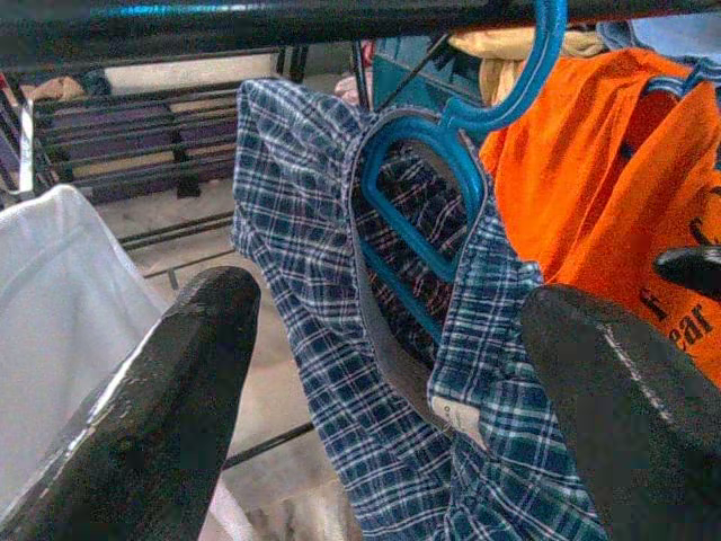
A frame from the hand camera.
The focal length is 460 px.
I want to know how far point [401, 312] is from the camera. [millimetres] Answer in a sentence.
From the lens, point [401, 312] is about 248mm away.
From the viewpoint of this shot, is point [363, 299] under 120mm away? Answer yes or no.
no
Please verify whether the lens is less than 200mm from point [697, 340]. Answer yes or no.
no
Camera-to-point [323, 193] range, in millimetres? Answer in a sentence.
Point [323, 193] appears at a camera distance of 230mm.
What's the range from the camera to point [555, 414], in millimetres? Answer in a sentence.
Measured from the camera, point [555, 414] is 86mm away.
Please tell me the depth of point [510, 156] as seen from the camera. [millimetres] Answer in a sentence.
The photo places point [510, 156] at a depth of 457mm.
